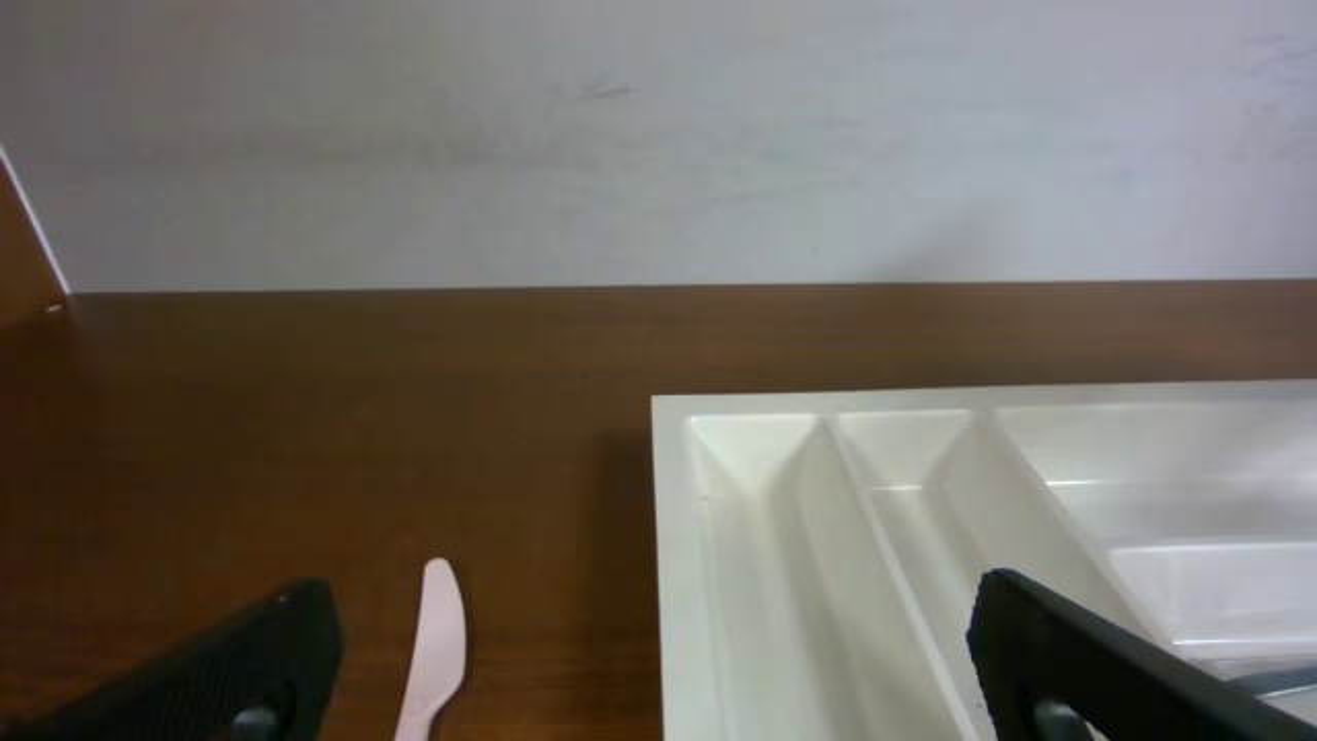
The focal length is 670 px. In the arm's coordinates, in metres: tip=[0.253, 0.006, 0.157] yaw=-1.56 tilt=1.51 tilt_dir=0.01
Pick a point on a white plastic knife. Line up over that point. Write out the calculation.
White plastic knife: at (435, 649)
Going straight down, the gripper lands: below the image
Error right in the image ≈ -0.099 m
Error up in the image ≈ 0.123 m
Image right, in the arm's axes = (cos(yaw), sin(yaw)) = (cos(-1.56), sin(-1.56)) = (0.011, -1.000)
Image up, in the arm's axes = (-sin(yaw), cos(yaw)) = (1.000, 0.011)
Move = error right × image right + error up × image up = -0.099 × (0.011, -1.000) + 0.123 × (1.000, 0.011) = (0.122, 0.100) m
Target = tip + move = (0.253, 0.006) + (0.122, 0.100) = (0.375, 0.106) m
Length of the move = √(0.122² + 0.100²) = 0.158 m
Lined up already (within 0.02 m)? 0.158 ≥ 0.02, so no
